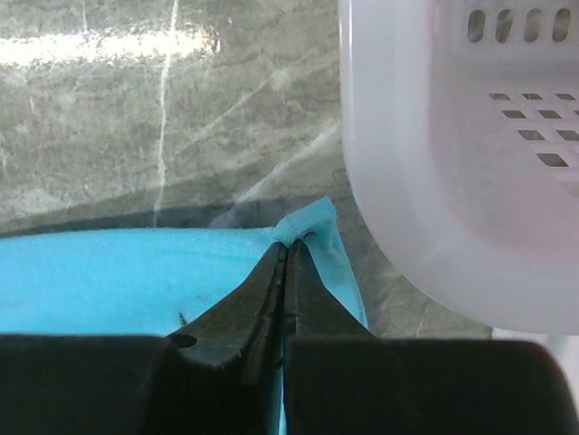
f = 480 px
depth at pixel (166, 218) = 19.5 cm.
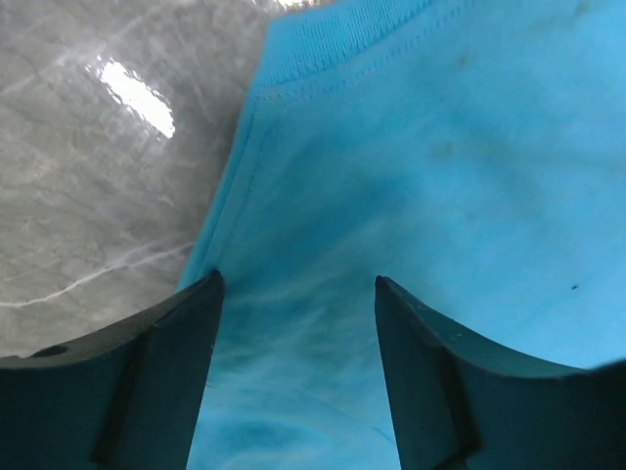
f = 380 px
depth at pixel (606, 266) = 16.5 cm.
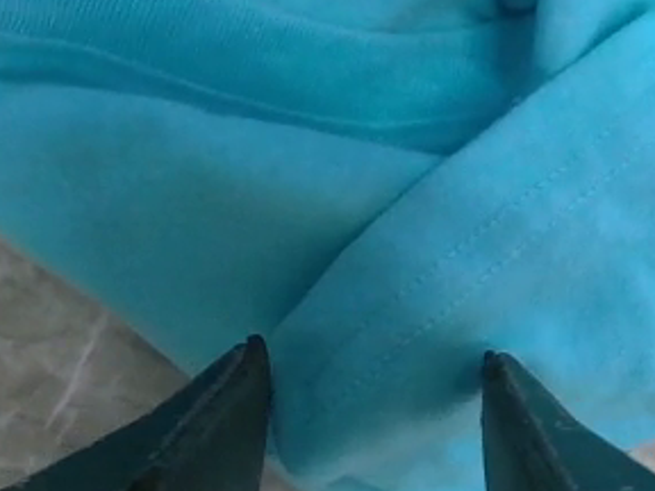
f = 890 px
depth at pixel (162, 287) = 14.6 cm.
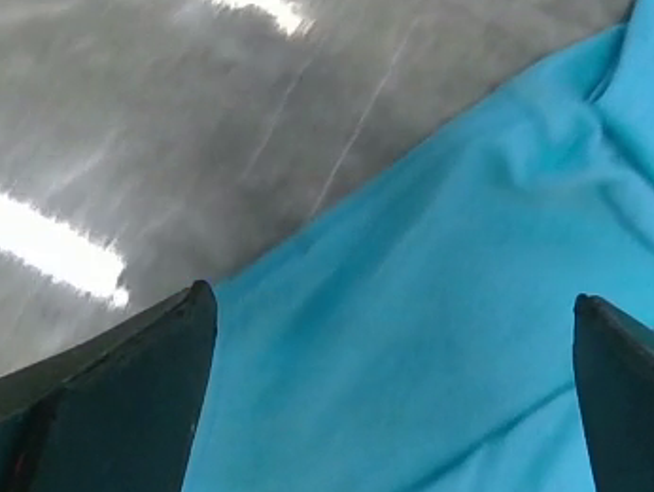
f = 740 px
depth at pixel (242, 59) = 21.2 cm.
